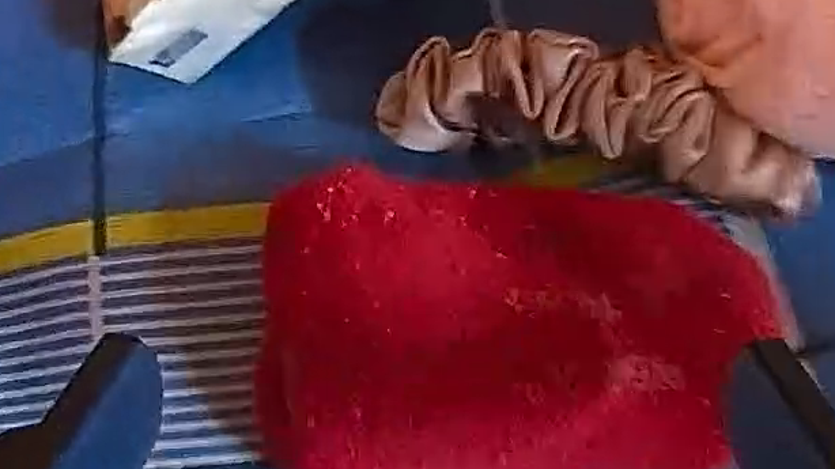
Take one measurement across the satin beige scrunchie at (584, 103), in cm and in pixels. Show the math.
Real size ~ 7.1 cm
Edge pixels: (397, 72), (780, 142)
Size in the image = sqrt((780 - 397)**2 + (142 - 72)**2) = 389 px
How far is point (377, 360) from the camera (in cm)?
12.1
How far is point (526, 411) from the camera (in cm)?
11.8
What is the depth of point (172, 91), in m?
0.17
